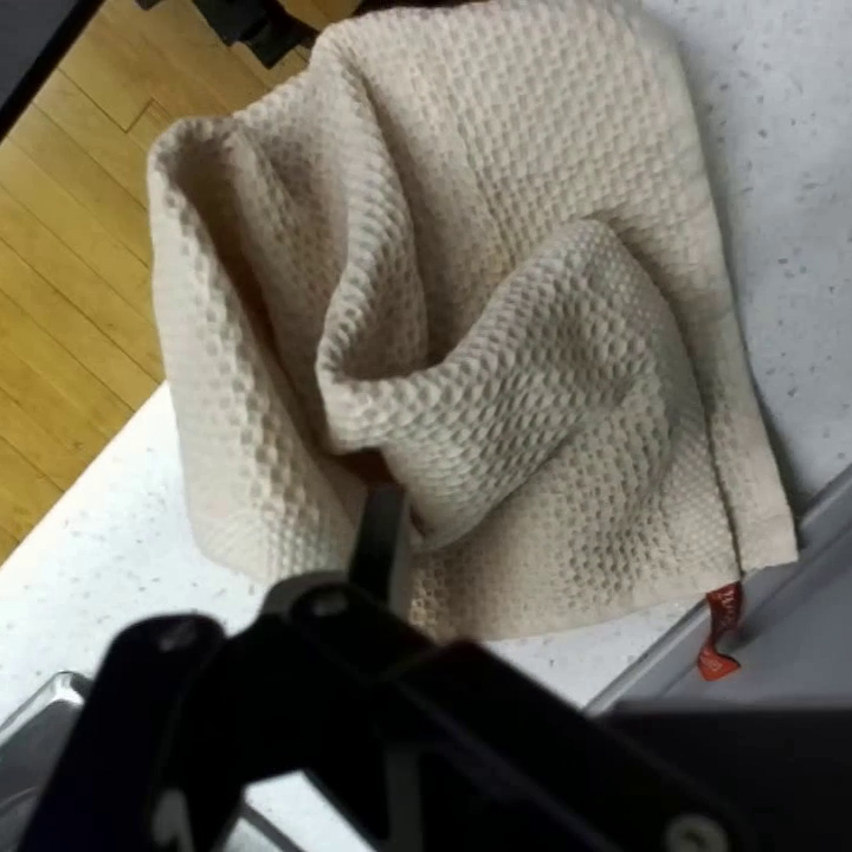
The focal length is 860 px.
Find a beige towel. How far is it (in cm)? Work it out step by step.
Location: (443, 285)
Opposite edges: (171, 393), (723, 259)
Apparent size = √((723 − 171)² + (393 − 259)²) = 568 px
Physical size ≈ 17.1 cm
Distance = focal length × physical size ÷ apparent size = 860 × 17.1 ÷ 568 = 25.9 cm
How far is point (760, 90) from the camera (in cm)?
25.7
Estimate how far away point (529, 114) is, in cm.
25.3
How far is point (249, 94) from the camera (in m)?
1.104
